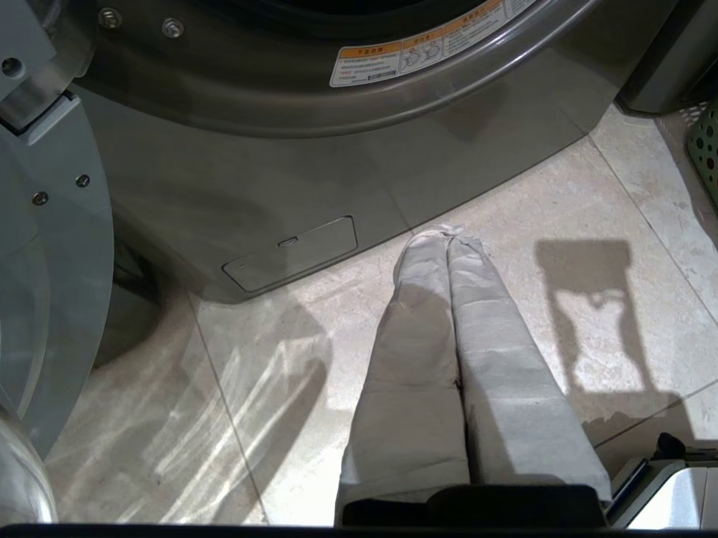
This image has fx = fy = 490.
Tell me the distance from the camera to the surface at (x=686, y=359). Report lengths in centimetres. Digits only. 66.1
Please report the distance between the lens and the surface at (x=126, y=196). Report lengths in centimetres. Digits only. 41.5
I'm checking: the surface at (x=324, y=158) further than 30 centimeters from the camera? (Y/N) Y
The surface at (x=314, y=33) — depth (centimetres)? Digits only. 38.8
